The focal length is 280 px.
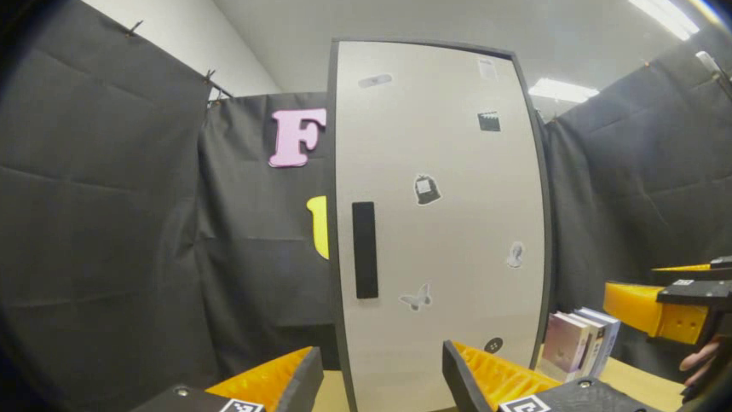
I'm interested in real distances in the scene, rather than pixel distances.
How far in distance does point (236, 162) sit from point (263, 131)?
0.217 m

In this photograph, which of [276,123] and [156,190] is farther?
[276,123]

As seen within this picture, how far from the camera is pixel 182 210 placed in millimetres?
976

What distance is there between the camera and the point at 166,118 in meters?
0.879

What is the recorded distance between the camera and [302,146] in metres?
1.219

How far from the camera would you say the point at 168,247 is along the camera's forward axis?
2.839ft

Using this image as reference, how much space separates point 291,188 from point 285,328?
69.0cm

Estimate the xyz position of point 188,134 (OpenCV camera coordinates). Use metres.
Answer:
(-0.837, -0.378, 1.044)

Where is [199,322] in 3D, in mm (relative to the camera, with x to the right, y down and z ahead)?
(-723, 563, 913)

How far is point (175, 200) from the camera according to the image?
0.955 m

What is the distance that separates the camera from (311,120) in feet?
4.080

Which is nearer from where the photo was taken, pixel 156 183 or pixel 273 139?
pixel 156 183

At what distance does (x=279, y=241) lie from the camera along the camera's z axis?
108.8cm

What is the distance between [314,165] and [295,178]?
105 mm

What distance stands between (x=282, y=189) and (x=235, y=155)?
0.996 feet

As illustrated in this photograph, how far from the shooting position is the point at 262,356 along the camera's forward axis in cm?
100.4
